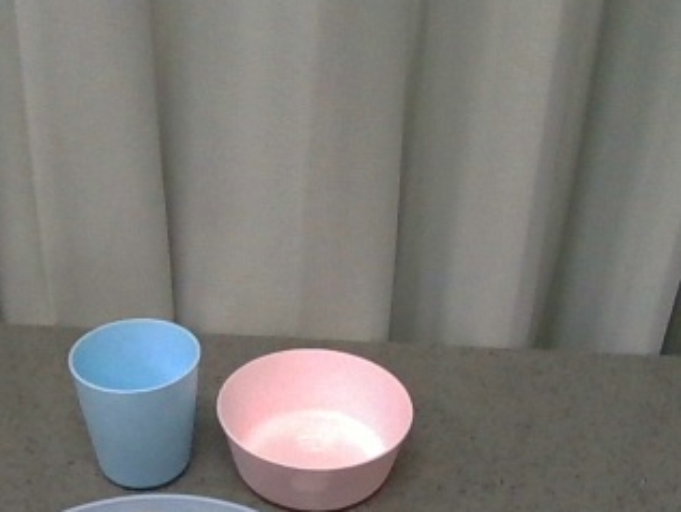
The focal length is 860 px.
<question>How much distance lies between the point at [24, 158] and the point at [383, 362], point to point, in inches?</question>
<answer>Approximately 12.0 in.</answer>
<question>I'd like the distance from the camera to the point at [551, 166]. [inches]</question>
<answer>Approximately 24.6 in.</answer>
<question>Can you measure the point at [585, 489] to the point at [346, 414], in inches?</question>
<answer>Approximately 6.1 in.</answer>
